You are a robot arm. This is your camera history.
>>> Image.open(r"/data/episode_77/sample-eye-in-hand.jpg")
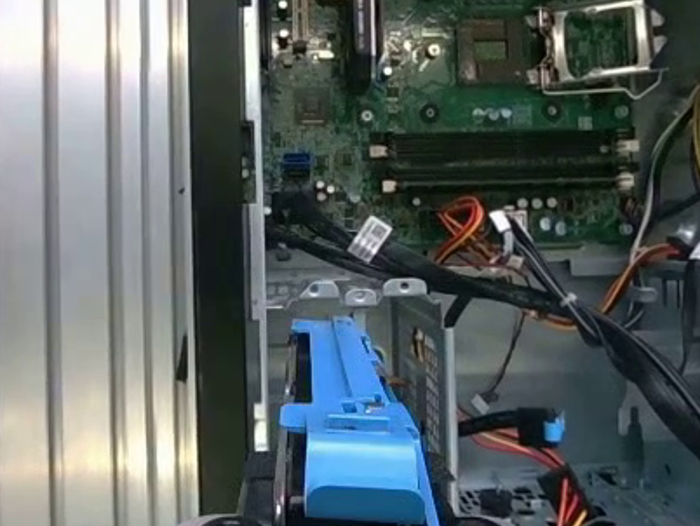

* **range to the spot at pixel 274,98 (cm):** 41.3
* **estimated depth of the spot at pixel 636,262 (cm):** 41.8
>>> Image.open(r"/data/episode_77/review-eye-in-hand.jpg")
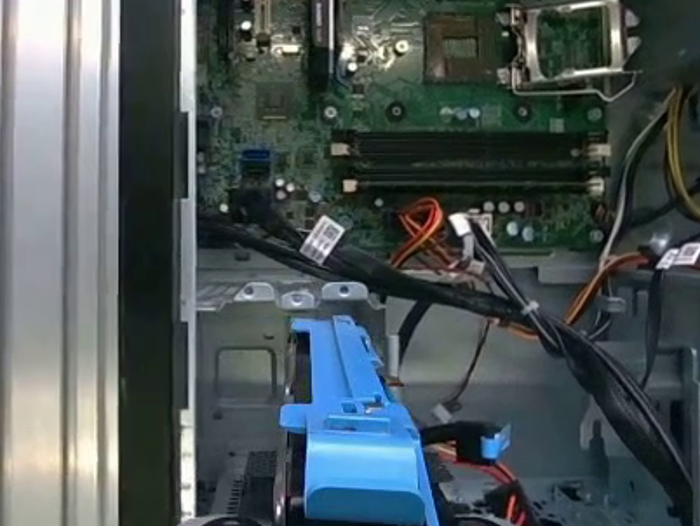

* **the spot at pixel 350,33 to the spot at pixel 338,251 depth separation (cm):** 6.8
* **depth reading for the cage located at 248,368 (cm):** 42.0
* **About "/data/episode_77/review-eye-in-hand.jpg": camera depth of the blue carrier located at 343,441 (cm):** 12.0
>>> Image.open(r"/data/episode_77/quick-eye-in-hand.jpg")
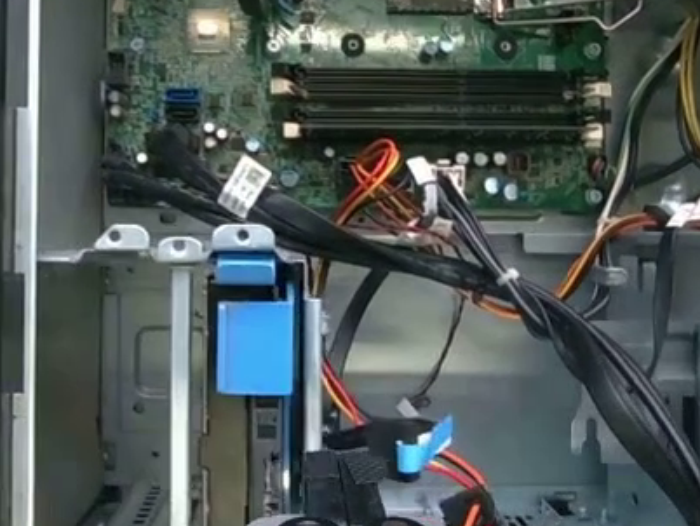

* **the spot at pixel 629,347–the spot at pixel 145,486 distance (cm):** 23.2
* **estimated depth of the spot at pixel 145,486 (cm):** 33.8
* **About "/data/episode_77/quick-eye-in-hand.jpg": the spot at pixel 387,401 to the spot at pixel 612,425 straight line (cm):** 13.7
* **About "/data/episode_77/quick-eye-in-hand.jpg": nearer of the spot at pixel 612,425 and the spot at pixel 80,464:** spot at pixel 612,425
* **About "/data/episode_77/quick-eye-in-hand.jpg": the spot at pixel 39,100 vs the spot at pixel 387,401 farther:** spot at pixel 387,401
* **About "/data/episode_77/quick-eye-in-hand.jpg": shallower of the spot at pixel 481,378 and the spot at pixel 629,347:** spot at pixel 629,347
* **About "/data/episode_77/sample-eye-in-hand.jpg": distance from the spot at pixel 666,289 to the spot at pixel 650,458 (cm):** 11.2
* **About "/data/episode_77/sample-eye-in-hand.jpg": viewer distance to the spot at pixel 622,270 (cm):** 44.1
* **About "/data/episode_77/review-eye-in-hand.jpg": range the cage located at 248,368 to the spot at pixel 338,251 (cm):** 12.2
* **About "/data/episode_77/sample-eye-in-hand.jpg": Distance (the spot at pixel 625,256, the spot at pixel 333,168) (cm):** 19.1
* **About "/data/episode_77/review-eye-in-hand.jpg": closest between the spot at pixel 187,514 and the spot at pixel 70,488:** spot at pixel 187,514
